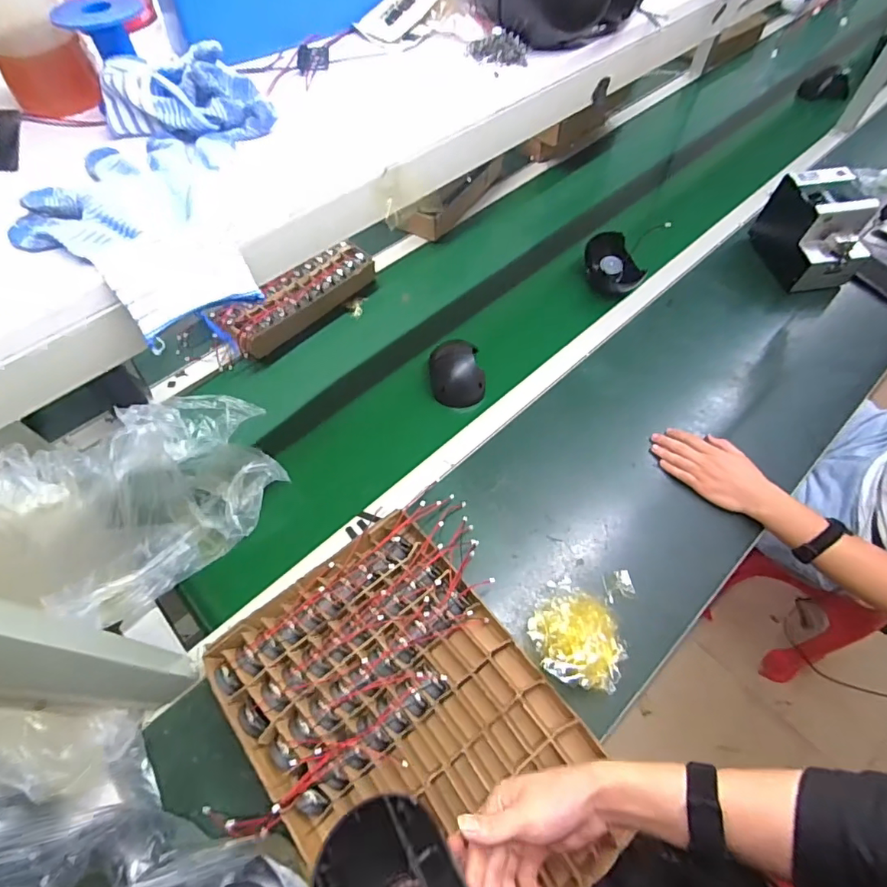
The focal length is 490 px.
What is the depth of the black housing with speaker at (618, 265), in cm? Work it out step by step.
Opposite edges: (593, 236), (629, 294)
True size ≈ 13.5 cm
Size in pixels = √((629 - 593)² + (294 - 236)²) = 68 px
Depth = focal length × true size / size in pixels = 490 × 13.5 / 68 = 97.3 cm
